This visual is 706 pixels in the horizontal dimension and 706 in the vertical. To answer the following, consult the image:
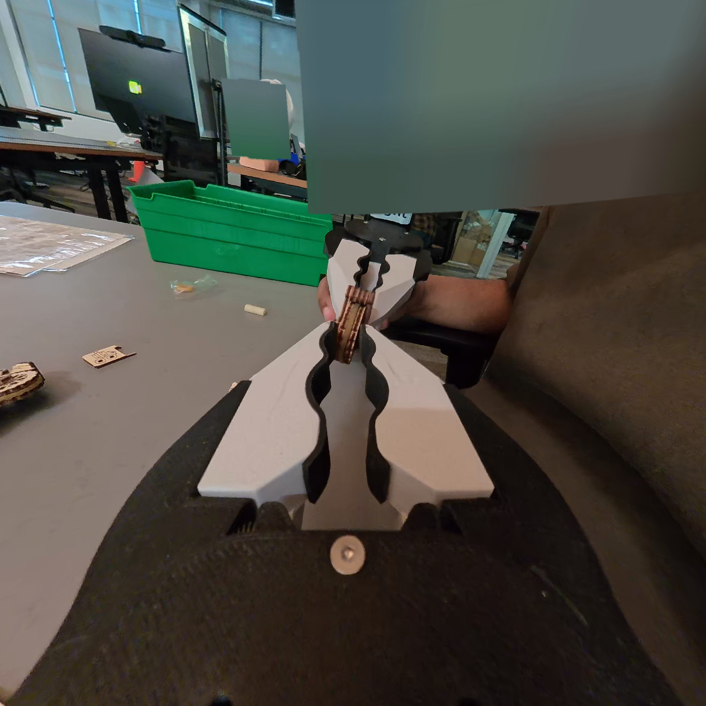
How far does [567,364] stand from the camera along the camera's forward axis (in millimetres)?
189

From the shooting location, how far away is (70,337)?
280mm

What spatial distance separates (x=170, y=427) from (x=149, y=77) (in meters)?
6.217

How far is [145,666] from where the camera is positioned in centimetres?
3.9

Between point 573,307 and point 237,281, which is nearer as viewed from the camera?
point 573,307

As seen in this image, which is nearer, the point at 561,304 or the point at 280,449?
the point at 280,449

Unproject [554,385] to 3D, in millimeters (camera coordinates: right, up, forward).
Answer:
(131, -21, 192)

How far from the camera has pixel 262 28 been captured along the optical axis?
4944 millimetres

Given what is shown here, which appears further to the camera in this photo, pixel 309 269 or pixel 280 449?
pixel 309 269

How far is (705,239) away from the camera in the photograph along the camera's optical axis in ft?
0.502

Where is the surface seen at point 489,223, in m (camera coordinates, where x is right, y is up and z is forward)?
(1.875, 1.770, 4.055)

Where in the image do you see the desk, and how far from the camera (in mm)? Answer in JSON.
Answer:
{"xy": [114, 382], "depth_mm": 243}

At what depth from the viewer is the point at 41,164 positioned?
70.12 inches

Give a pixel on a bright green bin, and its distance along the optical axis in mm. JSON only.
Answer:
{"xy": [233, 233], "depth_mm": 449}

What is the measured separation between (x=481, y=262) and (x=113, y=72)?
579.1 cm

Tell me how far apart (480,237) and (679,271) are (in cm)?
447.6

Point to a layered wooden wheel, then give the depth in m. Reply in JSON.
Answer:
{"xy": [349, 328], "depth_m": 0.149}

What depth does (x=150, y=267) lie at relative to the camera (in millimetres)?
452

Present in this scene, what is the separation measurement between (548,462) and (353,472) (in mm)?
129

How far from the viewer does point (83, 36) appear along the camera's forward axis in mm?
3988
